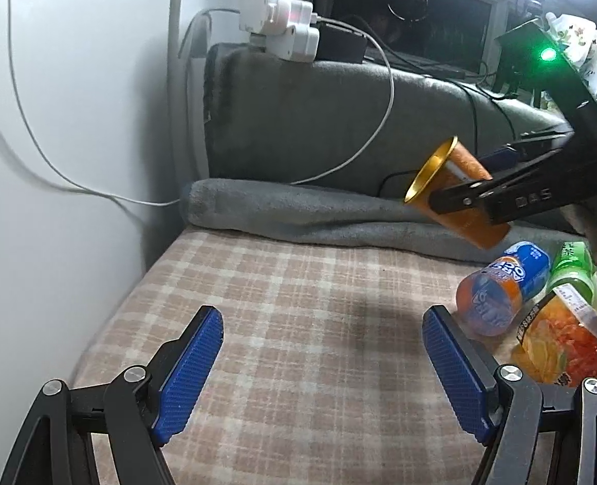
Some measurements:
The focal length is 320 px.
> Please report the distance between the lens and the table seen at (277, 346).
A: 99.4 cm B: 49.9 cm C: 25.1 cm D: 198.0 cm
C
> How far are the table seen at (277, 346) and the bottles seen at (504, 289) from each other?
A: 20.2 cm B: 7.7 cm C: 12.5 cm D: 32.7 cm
A
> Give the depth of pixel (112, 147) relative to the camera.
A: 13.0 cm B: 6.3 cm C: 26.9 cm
C
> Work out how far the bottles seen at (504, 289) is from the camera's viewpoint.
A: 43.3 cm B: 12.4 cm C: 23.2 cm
C
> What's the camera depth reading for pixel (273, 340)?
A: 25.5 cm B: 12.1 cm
A
